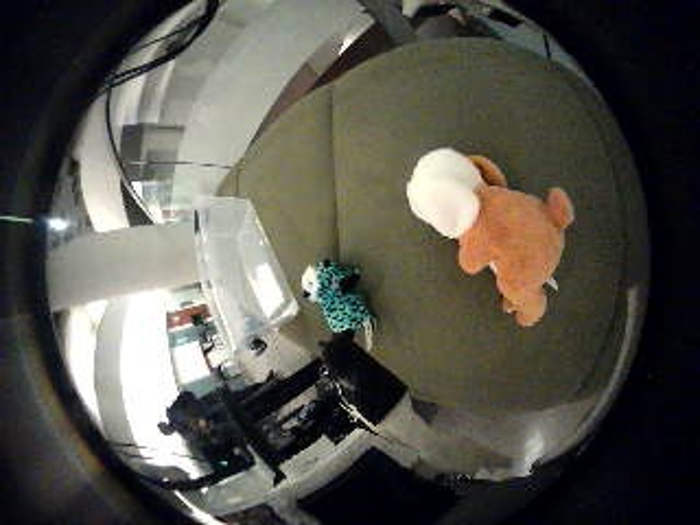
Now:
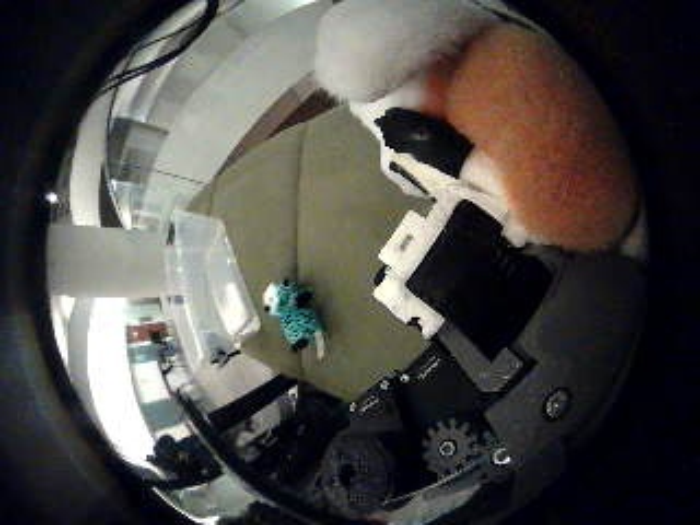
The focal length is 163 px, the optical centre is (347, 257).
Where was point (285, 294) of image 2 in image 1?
[326, 277]
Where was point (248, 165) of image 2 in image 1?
[272, 139]
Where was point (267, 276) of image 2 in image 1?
[305, 258]
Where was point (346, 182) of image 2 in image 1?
[394, 140]
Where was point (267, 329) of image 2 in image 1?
[307, 313]
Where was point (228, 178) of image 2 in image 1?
[253, 155]
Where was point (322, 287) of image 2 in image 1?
[370, 268]
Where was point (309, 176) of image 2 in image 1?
[345, 138]
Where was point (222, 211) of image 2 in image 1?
[249, 191]
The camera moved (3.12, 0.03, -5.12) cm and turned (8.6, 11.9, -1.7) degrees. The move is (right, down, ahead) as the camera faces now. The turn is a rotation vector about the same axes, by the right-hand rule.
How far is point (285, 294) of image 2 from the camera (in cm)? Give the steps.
Same point in image 1: (326, 277)
Lens distortion: small
Without the rotation = (326, 277) rotated by (-8.6, -11.9, 1.7) degrees = (288, 303)
Disparity in y = 303 − 294 = 9 px, too small to triangulate
Depth by eye ≈ 29.4 cm
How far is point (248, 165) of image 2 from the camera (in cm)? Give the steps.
Same point in image 1: (272, 139)
Lens distortion: too large to triangulate
Depth by eye ≈ 46.1 cm
